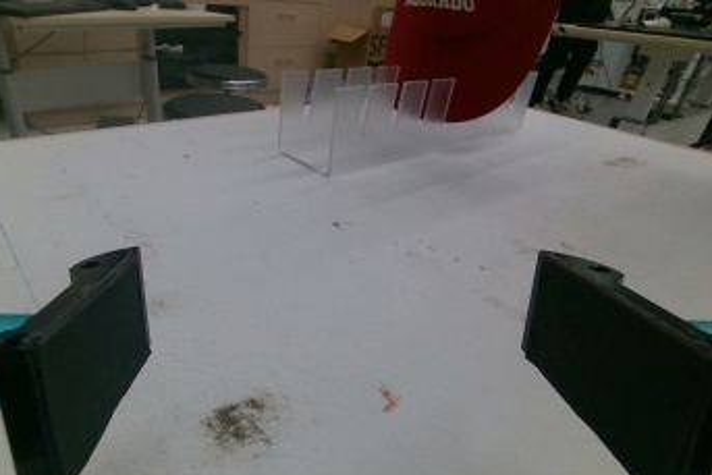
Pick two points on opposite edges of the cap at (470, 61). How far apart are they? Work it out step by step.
Real span ≈ 12.9 cm
Endpoints: (387, 61), (534, 61)
Apparent span = 534 − 387 = 147 px
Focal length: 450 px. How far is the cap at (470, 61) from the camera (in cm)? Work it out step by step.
Distance = focal length × real span ÷ apparent span = 450 × 12.9 ÷ 147 = 39.5 cm
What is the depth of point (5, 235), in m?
0.25
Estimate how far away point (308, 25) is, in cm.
291.0
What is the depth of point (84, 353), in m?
0.07
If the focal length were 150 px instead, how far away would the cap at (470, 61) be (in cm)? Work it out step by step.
Distance = focal length × real span ÷ apparent span = 150 × 12.9 ÷ 147 = 13.2 cm
